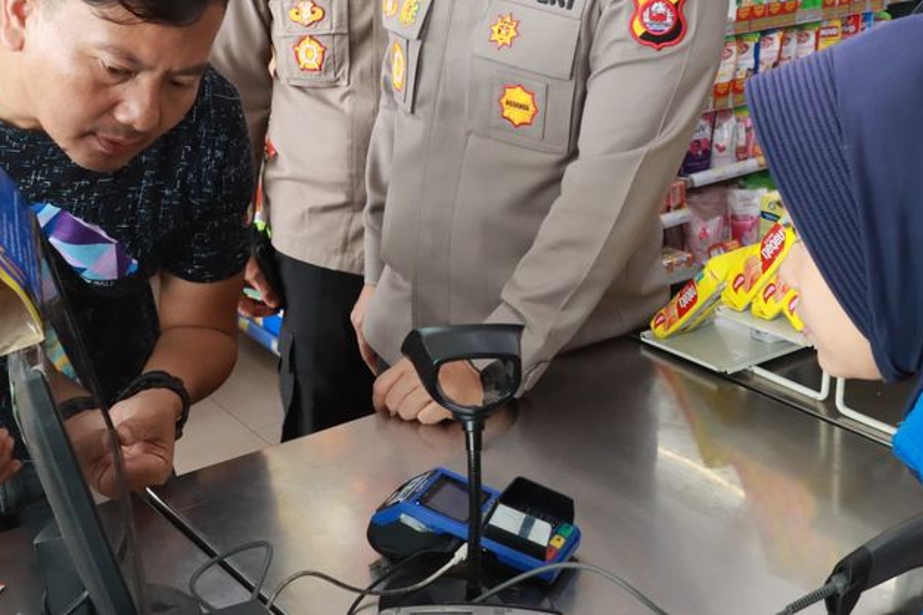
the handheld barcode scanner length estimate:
0.7 feet
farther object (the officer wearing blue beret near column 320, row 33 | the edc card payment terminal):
The officer wearing blue beret
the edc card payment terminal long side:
0.6 feet
